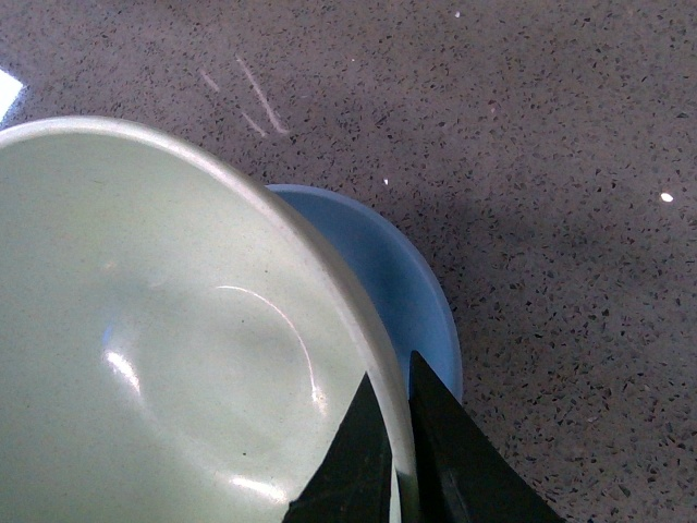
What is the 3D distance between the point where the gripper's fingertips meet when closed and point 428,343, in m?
0.043

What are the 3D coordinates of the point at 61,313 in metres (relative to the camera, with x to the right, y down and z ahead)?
(-0.090, 0.015, 0.134)

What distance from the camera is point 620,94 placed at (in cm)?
18.7

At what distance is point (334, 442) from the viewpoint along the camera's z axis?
0.229 ft

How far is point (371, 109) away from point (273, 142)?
54mm

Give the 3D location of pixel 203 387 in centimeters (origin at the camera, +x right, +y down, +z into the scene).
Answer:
(-4.7, 3.9, 13.9)

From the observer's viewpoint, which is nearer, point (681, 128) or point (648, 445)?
point (648, 445)

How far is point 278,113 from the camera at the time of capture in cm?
23.2

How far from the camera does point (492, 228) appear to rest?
188 millimetres

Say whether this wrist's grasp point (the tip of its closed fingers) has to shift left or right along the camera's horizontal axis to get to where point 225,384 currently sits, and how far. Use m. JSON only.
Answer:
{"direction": "left", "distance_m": 0.047}

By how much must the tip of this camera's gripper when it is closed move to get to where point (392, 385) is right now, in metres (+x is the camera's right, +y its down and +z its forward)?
(-0.001, -0.003, -0.028)

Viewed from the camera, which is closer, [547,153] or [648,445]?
[648,445]

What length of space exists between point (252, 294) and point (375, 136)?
0.386 feet

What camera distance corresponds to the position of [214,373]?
0.453 feet

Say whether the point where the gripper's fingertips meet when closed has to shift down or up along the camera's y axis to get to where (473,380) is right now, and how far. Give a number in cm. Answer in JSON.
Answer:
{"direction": "down", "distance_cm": 2.4}

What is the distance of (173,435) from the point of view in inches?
5.56

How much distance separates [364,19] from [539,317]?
178 mm

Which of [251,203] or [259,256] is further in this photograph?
[259,256]

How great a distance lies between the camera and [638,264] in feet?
0.557

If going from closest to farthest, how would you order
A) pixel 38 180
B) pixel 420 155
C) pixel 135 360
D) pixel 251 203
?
pixel 251 203
pixel 38 180
pixel 135 360
pixel 420 155

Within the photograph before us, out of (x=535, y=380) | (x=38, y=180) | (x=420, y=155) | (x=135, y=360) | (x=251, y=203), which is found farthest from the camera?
(x=420, y=155)

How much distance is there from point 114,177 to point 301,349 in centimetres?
6.8

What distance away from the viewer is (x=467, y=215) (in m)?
0.192

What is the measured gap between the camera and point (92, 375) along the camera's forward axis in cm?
14.0

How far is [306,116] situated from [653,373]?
192 mm

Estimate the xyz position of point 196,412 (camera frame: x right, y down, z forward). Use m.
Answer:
(-0.049, 0.047, 0.140)

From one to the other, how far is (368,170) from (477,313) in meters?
0.085
